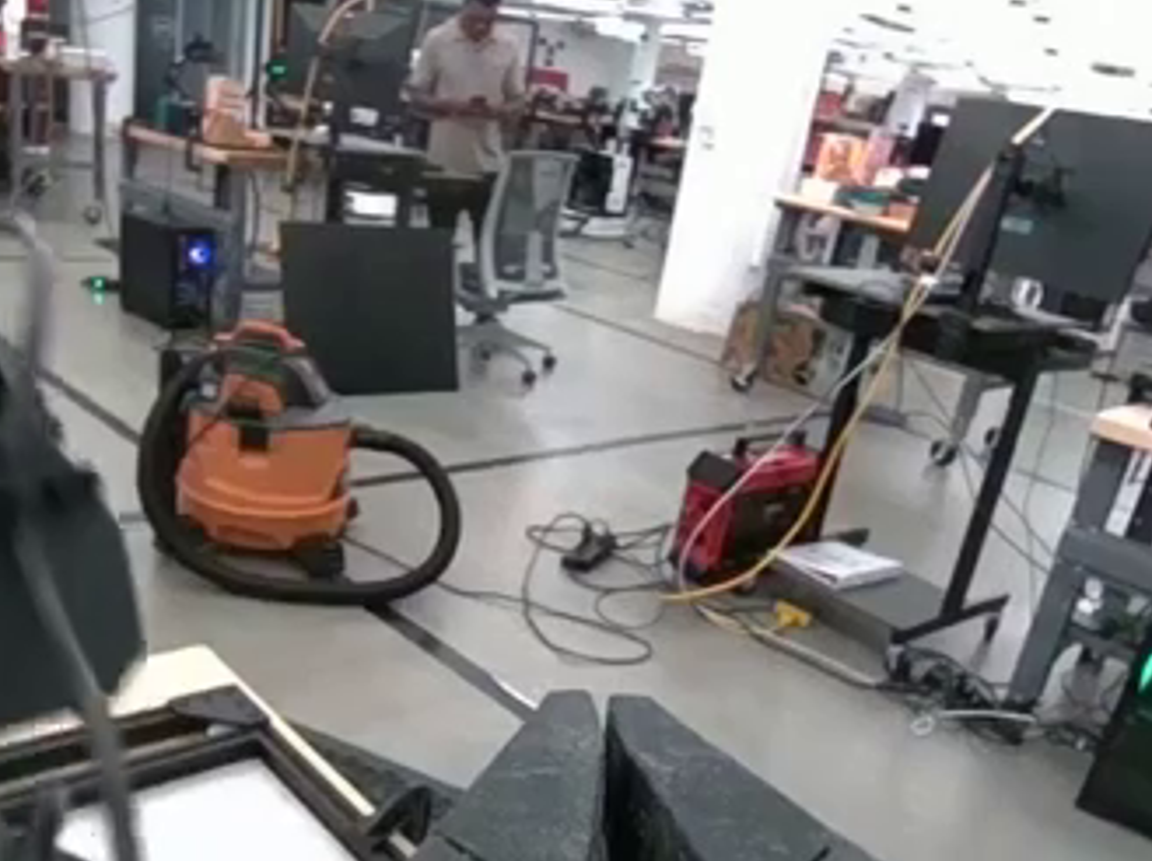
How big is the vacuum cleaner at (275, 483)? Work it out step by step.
Real span ≈ 99.9 cm
Edges: (162, 386), (403, 594)
Apparent span = √((403 - 162)² + (594 - 386)²) = 318 px
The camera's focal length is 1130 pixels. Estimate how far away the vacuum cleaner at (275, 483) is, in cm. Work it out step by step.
Depth = focal length · real span / apparent span = 1130 · 99.9 / 318 = 355.0 cm
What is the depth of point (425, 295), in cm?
492.7
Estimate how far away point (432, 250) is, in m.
4.906
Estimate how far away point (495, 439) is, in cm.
488.2
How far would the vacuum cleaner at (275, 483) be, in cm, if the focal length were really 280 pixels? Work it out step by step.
Depth = focal length · real span / apparent span = 280 · 99.9 / 318 = 88.0 cm
